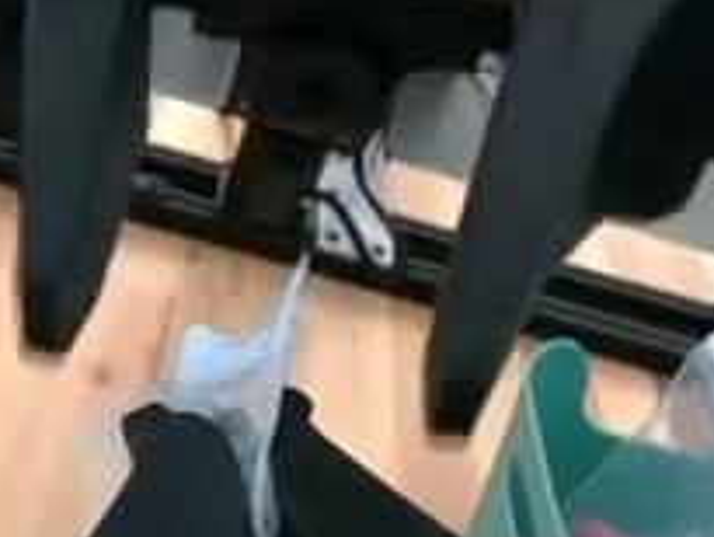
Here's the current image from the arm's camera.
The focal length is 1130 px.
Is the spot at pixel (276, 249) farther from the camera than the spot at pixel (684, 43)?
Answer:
Yes.
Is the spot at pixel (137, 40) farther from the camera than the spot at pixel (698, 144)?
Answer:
No.
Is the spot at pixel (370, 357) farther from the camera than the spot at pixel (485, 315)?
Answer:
Yes.
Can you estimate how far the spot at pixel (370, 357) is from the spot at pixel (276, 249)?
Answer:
I'd say 10.2 centimetres.
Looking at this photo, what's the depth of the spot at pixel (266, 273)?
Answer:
That's 72.6 centimetres.
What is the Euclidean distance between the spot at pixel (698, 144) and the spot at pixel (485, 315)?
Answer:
Best guess: 6.1 centimetres.
